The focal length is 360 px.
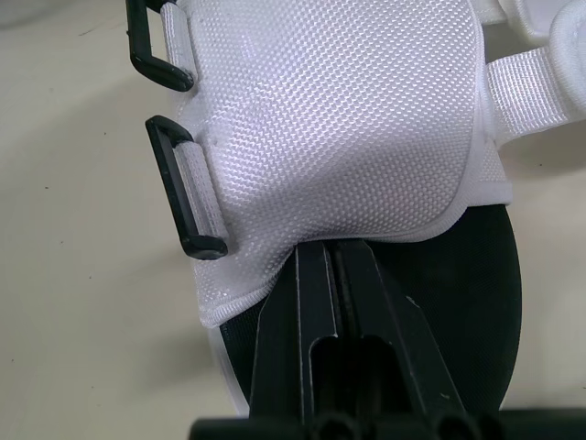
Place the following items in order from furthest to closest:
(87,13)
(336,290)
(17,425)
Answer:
(87,13)
(17,425)
(336,290)

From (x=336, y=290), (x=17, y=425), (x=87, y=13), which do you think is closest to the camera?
(x=336, y=290)

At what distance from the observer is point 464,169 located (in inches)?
3.38

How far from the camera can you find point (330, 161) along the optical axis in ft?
0.264

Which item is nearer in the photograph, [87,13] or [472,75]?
[472,75]

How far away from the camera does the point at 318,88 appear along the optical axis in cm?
8.3

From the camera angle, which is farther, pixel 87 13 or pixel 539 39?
pixel 87 13

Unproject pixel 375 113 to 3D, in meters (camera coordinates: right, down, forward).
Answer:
(0.019, -0.026, 0.082)

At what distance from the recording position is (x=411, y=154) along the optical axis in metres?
0.083

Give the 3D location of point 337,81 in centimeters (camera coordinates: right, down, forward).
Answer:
(1.1, -3.4, 8.3)

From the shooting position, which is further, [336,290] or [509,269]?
[509,269]

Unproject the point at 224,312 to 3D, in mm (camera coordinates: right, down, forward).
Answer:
(-16, 22, 85)

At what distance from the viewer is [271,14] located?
0.088m

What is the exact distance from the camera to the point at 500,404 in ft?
0.305

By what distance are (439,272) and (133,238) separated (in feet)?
0.308

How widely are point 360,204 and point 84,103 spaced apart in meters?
0.122

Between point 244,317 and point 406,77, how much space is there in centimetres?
7.0

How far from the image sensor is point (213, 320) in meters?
0.086

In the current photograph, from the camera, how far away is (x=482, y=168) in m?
0.094

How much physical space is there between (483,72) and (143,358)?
0.121 meters

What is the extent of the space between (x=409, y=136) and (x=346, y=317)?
0.148 feet

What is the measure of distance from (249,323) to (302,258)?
0.023 m

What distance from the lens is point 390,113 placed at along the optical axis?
0.083m
